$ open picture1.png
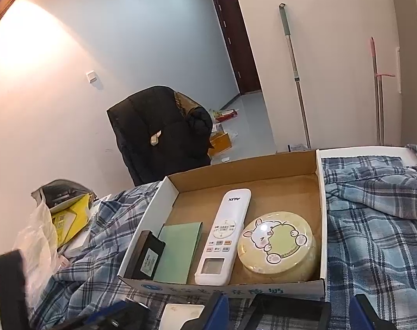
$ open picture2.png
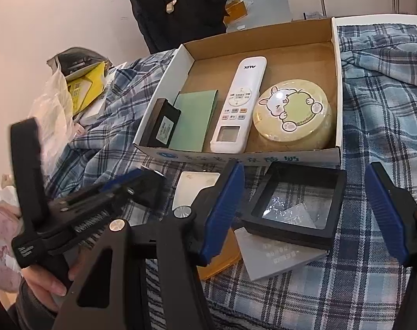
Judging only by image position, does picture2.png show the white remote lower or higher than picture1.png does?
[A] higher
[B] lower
[A]
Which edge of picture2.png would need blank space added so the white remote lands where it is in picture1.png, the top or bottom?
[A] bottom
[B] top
[B]
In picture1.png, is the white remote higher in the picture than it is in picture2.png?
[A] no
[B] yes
[A]
